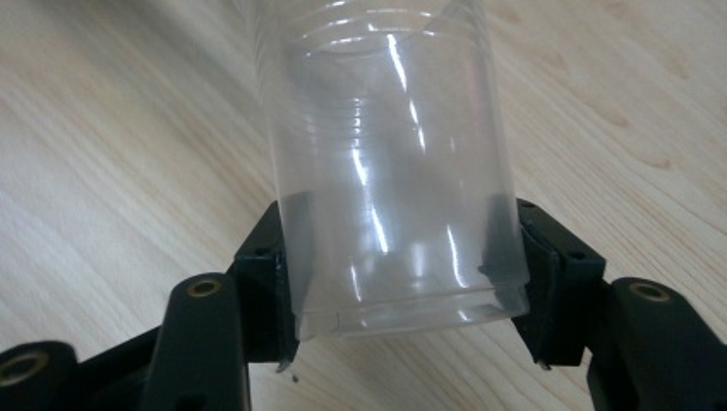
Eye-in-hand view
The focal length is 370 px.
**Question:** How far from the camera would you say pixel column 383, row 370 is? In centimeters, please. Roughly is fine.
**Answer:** About 16 centimeters.

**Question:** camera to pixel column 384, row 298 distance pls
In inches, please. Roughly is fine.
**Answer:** About 3 inches.

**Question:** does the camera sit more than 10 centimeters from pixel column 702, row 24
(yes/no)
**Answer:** Yes.

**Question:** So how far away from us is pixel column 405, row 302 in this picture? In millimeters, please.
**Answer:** About 69 millimeters.

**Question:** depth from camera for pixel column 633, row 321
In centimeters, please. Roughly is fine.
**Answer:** About 6 centimeters.

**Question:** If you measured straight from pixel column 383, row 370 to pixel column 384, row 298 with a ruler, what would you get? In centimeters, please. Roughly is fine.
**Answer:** About 10 centimeters.

